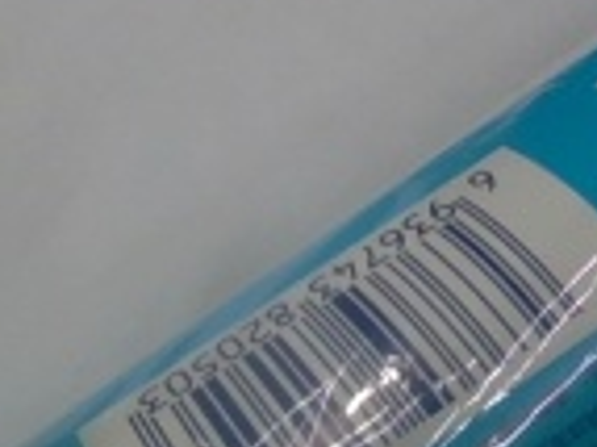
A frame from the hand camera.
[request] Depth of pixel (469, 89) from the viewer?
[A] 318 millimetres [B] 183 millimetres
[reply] [B] 183 millimetres
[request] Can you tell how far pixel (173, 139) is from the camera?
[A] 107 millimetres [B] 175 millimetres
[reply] [B] 175 millimetres
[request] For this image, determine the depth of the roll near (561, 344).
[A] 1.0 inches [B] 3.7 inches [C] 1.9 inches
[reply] [B] 3.7 inches
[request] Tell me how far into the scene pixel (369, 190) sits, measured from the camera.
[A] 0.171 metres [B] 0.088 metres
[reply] [A] 0.171 metres
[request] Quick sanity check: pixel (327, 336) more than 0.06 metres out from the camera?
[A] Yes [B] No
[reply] [A] Yes
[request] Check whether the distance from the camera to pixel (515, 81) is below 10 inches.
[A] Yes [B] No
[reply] [A] Yes
